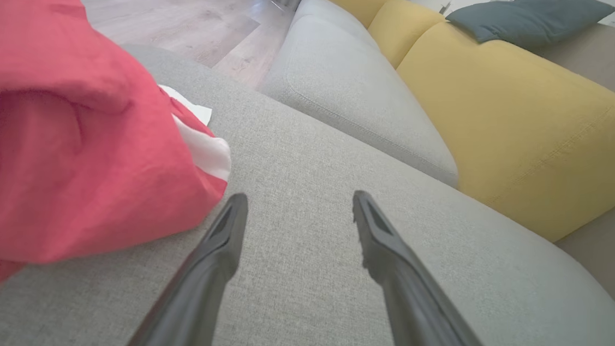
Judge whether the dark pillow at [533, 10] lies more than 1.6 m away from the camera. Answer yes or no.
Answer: No
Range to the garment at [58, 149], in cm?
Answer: 10.4 cm
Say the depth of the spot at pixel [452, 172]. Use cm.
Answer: 71.0 cm
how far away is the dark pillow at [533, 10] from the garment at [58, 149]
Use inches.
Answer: 57.2 in
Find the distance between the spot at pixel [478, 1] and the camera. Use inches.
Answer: 63.5 in
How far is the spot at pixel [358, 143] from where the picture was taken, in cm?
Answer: 45.6 cm
